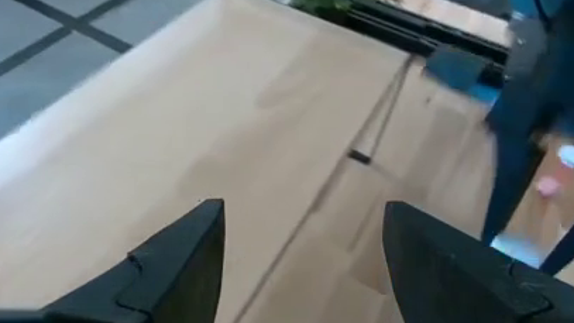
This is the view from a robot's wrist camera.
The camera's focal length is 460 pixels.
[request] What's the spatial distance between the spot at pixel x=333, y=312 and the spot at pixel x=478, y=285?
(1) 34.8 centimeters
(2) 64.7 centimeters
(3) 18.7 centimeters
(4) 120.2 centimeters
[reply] 1
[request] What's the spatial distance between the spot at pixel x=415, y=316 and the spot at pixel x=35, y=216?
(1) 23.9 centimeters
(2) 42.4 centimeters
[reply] 1
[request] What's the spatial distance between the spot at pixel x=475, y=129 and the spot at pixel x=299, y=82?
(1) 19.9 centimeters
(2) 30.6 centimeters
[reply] 2
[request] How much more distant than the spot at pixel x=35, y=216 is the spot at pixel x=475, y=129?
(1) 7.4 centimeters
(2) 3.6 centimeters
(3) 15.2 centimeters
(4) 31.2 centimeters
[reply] 4
